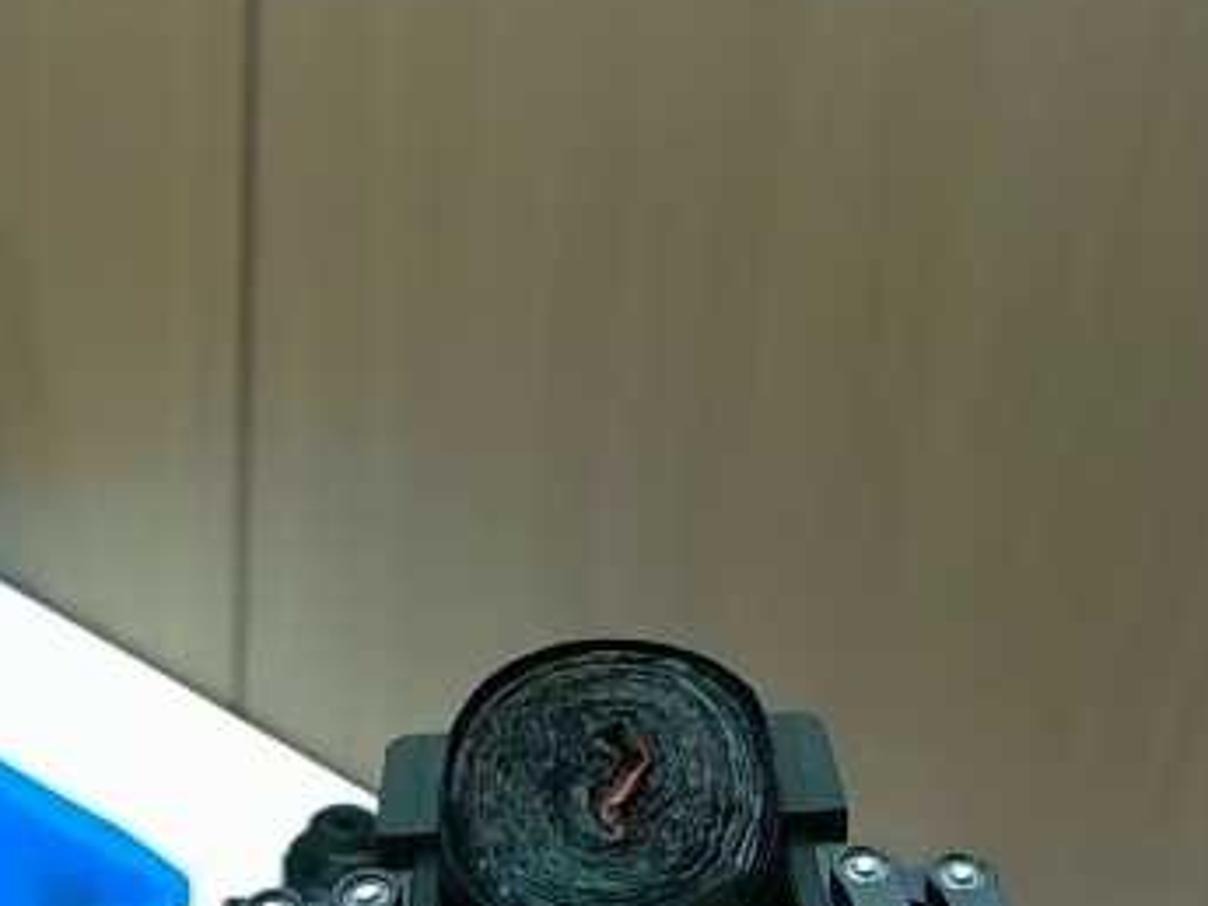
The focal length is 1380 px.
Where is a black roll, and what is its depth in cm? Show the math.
Position in the image: (607, 788)
Edges: (451, 865), (775, 840)
Apparent span = √((775 - 451)² + (865 - 840)²) = 325 px
Real span ≈ 3.3 cm
Depth = focal length · real span / apparent span = 1380 · 3.3 / 325 = 14.0 cm
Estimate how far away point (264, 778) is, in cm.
68.2
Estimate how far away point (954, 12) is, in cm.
44.0
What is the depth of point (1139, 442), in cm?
42.8
